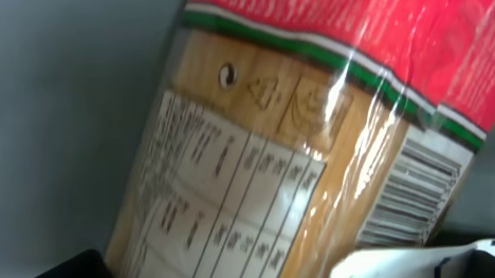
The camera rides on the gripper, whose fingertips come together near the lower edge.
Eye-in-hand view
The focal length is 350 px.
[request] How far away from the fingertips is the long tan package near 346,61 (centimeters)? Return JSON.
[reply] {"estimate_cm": 6.2}
